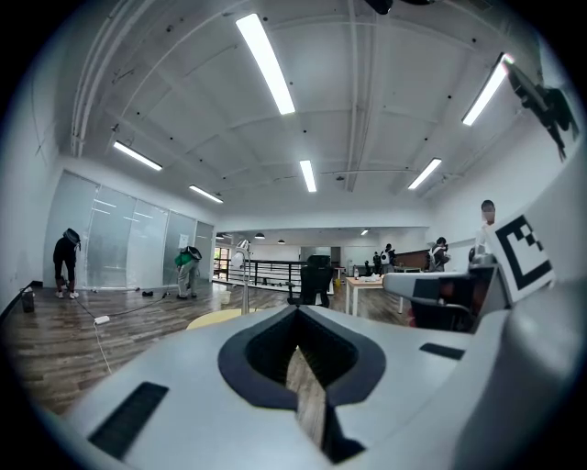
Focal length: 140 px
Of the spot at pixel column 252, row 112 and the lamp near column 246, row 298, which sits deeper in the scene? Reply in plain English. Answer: When the spot at pixel column 252, row 112 and the lamp near column 246, row 298 are compared by camera distance, the farther is the spot at pixel column 252, row 112.
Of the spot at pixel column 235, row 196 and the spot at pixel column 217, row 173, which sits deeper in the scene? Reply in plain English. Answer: When the spot at pixel column 235, row 196 and the spot at pixel column 217, row 173 are compared by camera distance, the farther is the spot at pixel column 235, row 196.
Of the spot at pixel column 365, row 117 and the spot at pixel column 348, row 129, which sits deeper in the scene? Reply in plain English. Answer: When the spot at pixel column 365, row 117 and the spot at pixel column 348, row 129 are compared by camera distance, the farther is the spot at pixel column 348, row 129.
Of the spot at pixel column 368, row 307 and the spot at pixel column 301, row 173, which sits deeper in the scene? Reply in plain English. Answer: When the spot at pixel column 368, row 307 and the spot at pixel column 301, row 173 are compared by camera distance, the farther is the spot at pixel column 301, row 173.
